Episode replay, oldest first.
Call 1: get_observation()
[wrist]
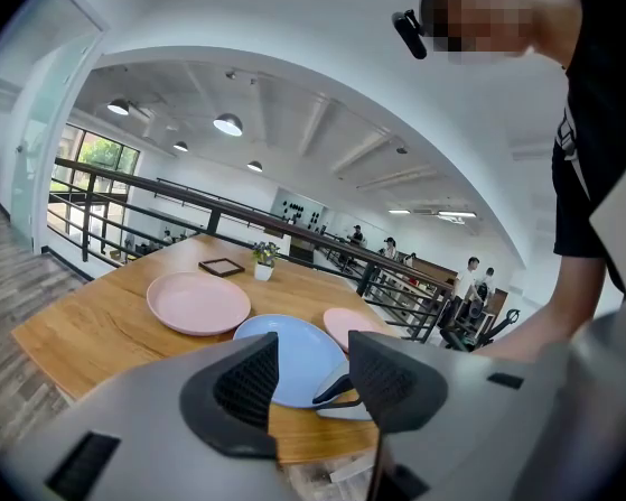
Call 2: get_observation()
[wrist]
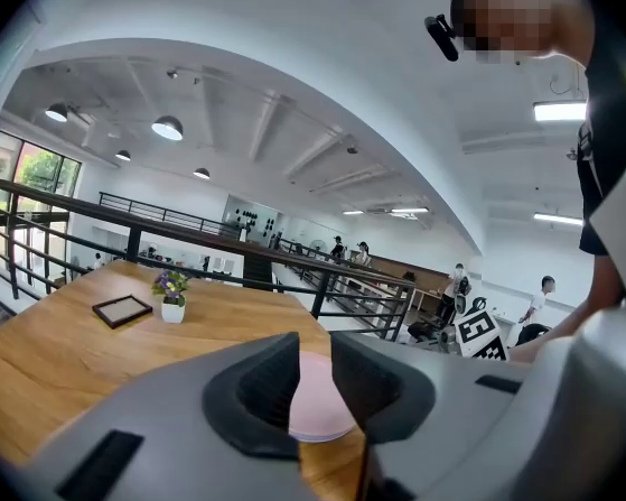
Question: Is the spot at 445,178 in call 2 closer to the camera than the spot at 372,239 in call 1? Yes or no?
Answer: Yes.

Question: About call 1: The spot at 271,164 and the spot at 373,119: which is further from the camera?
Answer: The spot at 271,164.

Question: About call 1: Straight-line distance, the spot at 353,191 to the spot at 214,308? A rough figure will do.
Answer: Roughly 656 cm.

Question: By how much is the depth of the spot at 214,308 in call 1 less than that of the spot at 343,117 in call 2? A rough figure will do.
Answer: 76 cm.

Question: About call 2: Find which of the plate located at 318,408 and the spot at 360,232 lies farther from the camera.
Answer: The spot at 360,232.

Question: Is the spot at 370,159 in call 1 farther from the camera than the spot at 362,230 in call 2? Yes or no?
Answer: No.

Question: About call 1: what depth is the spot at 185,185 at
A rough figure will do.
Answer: Roughly 528 cm.

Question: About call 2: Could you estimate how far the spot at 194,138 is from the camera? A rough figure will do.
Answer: Roughly 404 cm.

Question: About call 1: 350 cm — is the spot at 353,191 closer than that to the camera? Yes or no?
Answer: No.

